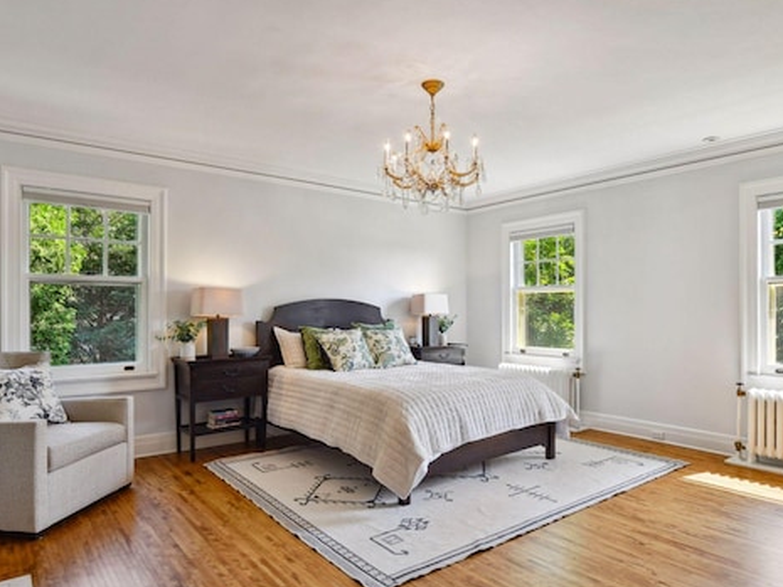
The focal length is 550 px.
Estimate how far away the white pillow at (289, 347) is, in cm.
487.5
